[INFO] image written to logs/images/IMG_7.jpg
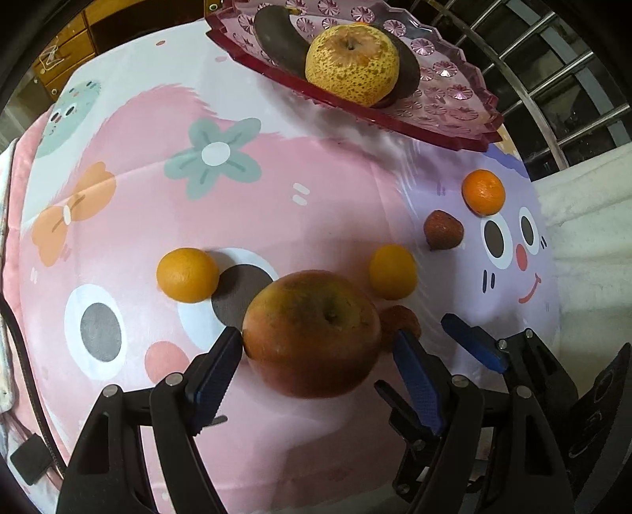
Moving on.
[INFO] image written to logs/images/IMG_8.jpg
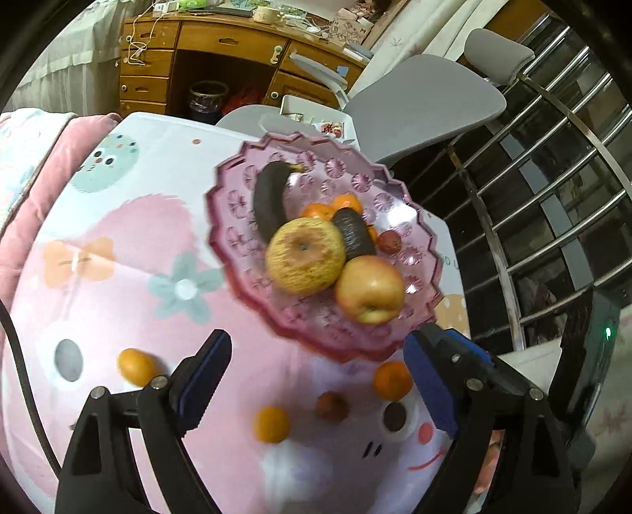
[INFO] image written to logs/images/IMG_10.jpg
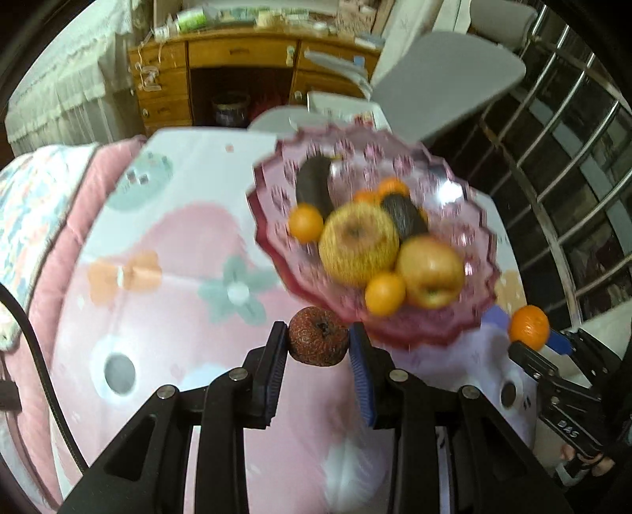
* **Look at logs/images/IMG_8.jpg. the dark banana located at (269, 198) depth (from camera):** 9 inches.
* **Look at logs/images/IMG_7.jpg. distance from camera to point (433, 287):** 7 inches.
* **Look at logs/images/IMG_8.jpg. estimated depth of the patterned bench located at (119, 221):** 8 inches.
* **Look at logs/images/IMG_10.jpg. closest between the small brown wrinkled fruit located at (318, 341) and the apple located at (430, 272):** The small brown wrinkled fruit.
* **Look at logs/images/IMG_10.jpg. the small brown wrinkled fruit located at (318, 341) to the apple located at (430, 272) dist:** 4 inches.
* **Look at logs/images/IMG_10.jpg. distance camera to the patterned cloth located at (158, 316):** 8 inches.
